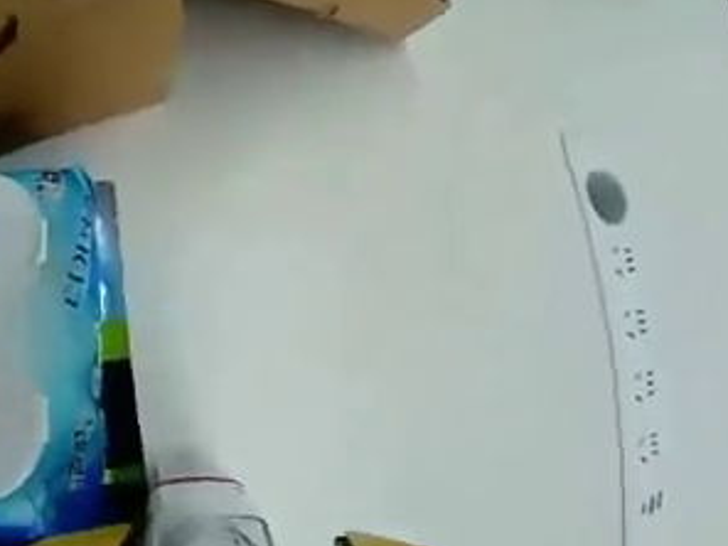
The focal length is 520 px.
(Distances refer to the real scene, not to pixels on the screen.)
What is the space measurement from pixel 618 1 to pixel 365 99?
0.361m

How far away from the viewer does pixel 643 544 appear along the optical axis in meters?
0.295

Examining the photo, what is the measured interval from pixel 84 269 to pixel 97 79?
0.274ft

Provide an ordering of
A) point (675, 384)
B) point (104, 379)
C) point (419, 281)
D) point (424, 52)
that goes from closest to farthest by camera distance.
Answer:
point (104, 379), point (419, 281), point (424, 52), point (675, 384)

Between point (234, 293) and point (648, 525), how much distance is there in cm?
32.3

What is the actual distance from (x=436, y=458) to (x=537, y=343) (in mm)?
89

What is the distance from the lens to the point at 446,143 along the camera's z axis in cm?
29.0

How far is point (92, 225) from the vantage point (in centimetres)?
17.7

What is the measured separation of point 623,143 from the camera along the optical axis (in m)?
0.363

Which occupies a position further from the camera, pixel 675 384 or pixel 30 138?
pixel 675 384

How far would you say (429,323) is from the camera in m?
0.259

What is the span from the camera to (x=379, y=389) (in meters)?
0.241

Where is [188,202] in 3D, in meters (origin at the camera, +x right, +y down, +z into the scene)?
(-0.079, -0.033, 0.226)

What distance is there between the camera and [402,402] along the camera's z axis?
245 mm

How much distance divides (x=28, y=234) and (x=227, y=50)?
15.9 cm

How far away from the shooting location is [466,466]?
0.823 feet

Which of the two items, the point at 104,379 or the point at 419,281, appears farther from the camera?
the point at 419,281

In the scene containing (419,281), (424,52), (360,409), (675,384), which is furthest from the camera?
(675,384)

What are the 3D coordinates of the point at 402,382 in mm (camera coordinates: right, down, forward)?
(19, 52, 247)

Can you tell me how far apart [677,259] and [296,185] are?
1.013 feet

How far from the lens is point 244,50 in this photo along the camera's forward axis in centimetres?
25.7

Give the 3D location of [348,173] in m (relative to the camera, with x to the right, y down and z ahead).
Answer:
(-0.007, -0.050, 0.261)

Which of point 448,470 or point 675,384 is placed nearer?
point 448,470
